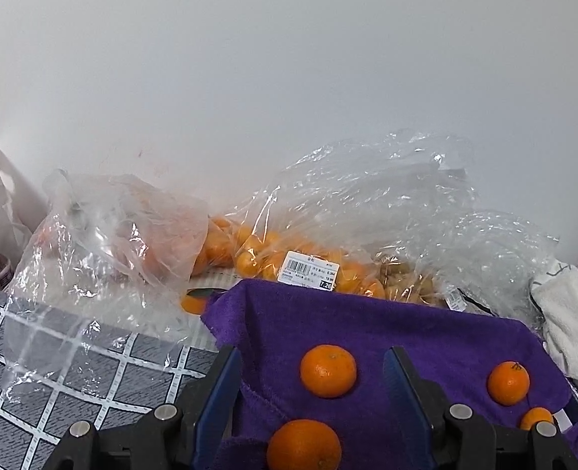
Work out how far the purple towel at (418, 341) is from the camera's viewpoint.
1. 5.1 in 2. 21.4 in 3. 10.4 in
3
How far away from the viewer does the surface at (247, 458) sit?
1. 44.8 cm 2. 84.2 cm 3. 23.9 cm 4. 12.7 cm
4
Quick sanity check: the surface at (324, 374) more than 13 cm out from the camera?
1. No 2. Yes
2
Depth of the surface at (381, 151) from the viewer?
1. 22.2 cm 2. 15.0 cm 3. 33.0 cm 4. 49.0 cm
3
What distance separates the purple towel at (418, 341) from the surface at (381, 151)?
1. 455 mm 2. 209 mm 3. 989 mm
2
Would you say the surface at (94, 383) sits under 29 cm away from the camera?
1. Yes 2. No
1
